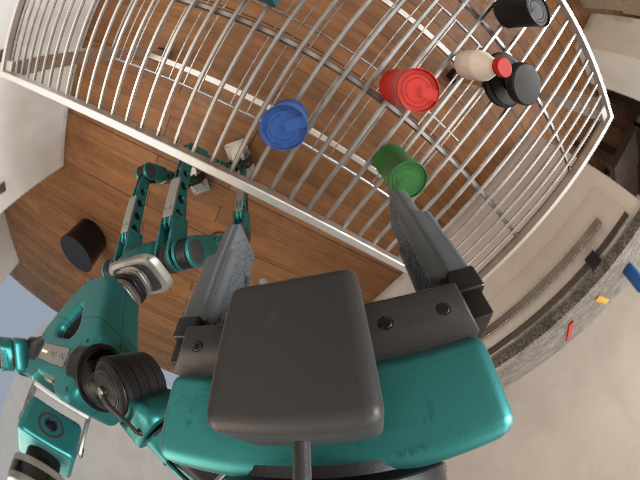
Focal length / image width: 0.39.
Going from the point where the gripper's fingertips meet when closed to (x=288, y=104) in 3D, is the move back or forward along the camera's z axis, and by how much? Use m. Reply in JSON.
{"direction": "forward", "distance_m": 0.080}

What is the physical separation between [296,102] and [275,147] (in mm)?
78

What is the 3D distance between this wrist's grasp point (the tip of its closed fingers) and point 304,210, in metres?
0.24

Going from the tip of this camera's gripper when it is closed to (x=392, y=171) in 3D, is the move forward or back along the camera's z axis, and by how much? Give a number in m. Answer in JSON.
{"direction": "forward", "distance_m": 0.129}

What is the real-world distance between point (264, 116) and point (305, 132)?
1.94 inches

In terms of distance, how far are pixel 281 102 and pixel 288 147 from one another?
63mm

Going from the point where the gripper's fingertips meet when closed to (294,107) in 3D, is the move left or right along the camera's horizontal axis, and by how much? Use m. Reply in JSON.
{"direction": "left", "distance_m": 0.025}

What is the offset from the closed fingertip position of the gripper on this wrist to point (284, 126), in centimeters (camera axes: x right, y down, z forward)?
(-3.7, -11.5, 9.4)

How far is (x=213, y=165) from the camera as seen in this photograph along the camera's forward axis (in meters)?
0.34

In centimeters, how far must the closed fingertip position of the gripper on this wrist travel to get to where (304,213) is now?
23.9

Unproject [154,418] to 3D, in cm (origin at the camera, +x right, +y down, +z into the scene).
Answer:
(-19.3, 20.8, 19.2)

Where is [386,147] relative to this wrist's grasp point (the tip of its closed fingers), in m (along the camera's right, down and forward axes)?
(0.098, -0.124, 0.178)

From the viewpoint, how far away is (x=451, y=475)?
1.40 metres

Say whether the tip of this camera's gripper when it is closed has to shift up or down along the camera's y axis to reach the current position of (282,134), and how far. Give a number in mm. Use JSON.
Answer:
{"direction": "up", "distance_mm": 108}

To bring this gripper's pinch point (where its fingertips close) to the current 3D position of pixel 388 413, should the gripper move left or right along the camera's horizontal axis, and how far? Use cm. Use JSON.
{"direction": "right", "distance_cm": 1.7}

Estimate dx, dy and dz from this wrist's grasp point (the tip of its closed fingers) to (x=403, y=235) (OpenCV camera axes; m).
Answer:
(0.047, 0.007, -0.030)

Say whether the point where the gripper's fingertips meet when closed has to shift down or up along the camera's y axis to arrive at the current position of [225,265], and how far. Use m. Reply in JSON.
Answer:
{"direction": "down", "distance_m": 0.023}

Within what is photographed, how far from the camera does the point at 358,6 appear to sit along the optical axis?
2.449 ft

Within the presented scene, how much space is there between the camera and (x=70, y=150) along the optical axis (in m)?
0.97

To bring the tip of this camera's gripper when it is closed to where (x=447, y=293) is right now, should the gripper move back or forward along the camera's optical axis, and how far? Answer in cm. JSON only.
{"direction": "back", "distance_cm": 9.0}
